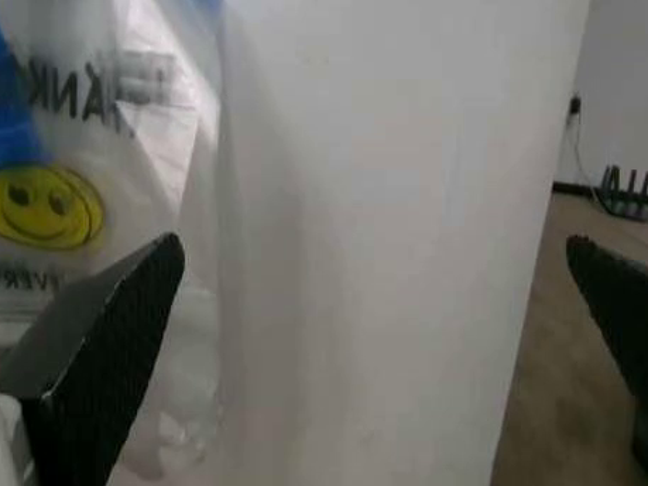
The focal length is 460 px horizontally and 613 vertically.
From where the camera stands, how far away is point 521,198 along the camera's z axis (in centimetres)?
46.6

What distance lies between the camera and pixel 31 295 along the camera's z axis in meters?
0.431

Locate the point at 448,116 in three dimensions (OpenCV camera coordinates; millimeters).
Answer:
(120, -92, 443)

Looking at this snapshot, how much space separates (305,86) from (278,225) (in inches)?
4.07

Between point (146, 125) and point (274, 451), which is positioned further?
point (274, 451)

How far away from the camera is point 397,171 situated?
451mm

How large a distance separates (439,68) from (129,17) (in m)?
0.275

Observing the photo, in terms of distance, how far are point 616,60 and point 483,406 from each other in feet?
7.253

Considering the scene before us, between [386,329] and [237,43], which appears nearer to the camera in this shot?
[237,43]

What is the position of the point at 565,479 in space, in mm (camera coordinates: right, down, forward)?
(416, 306, 785)

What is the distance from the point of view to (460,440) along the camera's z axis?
51.9cm

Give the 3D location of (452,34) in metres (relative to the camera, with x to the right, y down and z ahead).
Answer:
(0.120, -0.146, 0.427)

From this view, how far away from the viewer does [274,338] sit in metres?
0.479

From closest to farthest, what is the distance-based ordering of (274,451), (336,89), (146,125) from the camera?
1. (146,125)
2. (336,89)
3. (274,451)

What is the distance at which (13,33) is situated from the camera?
0.386m

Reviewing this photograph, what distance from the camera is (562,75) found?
0.445 metres

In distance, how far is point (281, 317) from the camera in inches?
18.70

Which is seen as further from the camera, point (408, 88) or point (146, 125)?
point (408, 88)

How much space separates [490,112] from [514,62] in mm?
40

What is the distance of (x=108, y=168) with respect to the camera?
1.282ft

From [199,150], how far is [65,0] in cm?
14.9

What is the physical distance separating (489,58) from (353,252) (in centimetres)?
19.0

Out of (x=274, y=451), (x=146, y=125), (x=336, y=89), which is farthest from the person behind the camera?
(x=274, y=451)
